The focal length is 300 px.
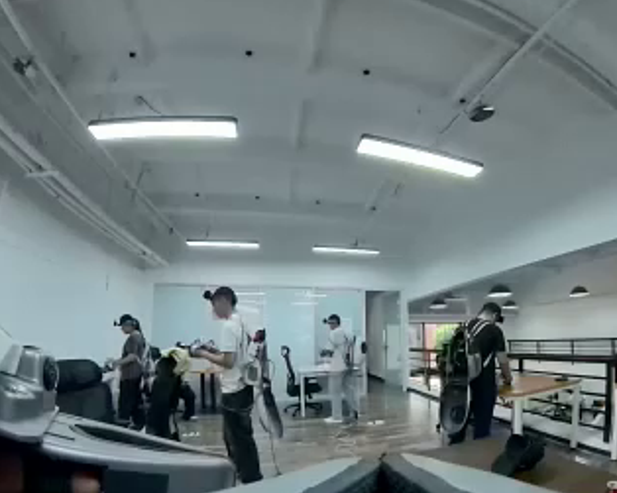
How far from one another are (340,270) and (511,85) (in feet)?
14.175

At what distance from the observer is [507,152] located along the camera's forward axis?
126.33 inches

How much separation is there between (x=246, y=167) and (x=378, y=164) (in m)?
1.832

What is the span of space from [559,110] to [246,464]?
14.621 ft

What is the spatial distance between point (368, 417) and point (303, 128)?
4.064m

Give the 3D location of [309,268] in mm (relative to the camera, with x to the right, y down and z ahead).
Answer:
(12, 415, 5863)

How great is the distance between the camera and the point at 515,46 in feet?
5.851

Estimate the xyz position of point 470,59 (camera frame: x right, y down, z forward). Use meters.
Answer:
(1.302, -1.721, 2.226)

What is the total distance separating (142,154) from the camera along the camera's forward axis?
3971 mm

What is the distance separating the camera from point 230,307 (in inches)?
92.75

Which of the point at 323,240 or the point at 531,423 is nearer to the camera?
the point at 531,423

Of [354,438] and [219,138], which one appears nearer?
[354,438]

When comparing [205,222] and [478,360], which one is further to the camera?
[205,222]

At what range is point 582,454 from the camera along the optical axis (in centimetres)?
154.8

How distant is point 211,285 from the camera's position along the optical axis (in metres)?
5.670

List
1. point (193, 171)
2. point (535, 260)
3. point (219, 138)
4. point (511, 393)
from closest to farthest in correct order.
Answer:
point (511, 393) → point (535, 260) → point (219, 138) → point (193, 171)

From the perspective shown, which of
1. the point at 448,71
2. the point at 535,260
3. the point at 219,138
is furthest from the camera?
the point at 219,138

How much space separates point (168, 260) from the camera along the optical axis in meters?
5.755

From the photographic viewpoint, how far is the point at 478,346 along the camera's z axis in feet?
6.818

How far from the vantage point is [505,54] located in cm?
203.0

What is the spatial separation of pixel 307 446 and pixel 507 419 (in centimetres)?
273.3

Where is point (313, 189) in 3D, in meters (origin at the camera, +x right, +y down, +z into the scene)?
(0.066, -0.907, 4.838)

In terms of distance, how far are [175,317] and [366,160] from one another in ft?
13.983
